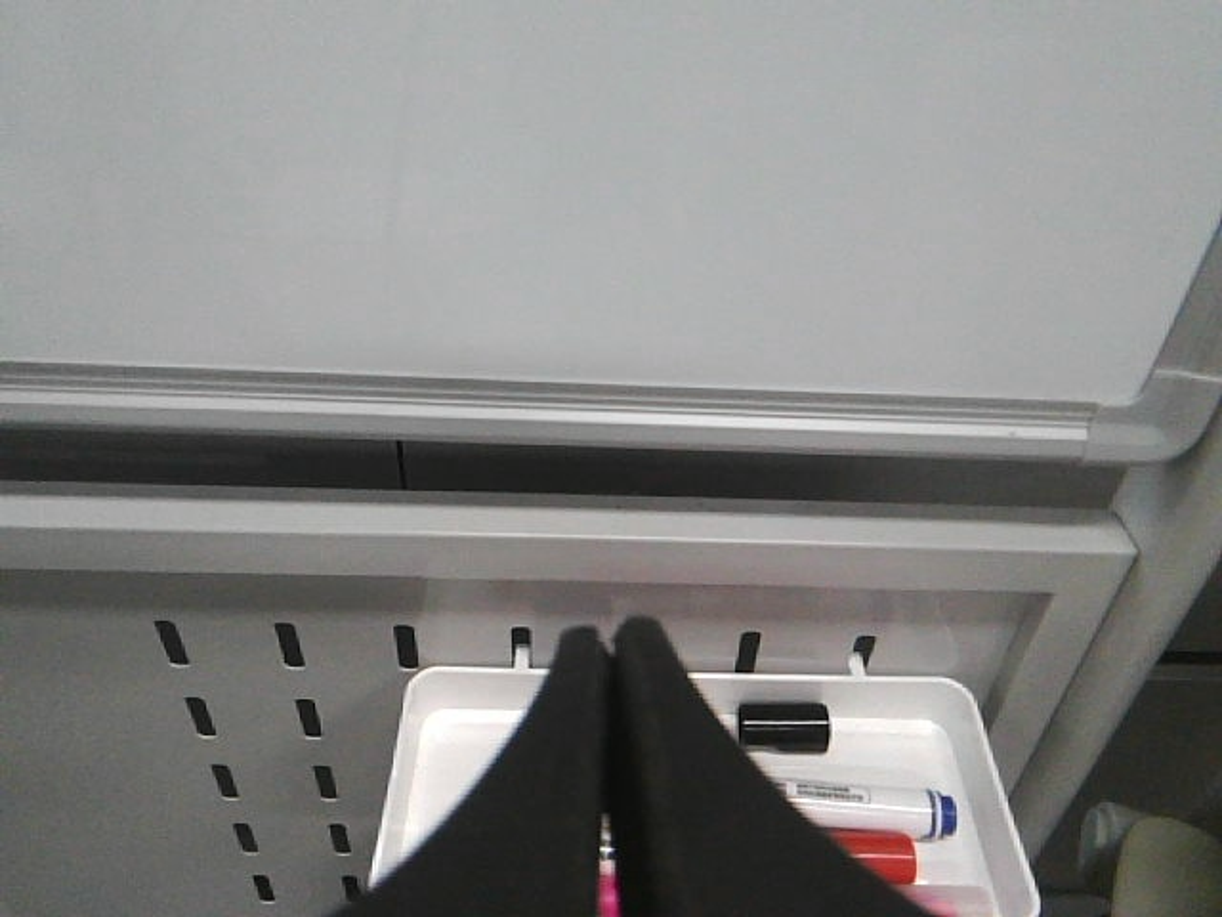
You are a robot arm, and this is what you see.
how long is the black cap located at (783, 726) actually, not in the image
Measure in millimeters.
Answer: Best guess, 32 mm.
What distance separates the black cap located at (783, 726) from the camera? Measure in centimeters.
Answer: Looks like 32 cm.
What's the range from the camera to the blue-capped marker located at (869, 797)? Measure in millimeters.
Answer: Roughly 308 mm from the viewpoint.
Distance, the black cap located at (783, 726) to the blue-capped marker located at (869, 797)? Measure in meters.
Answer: Somewhere around 0.03 m.
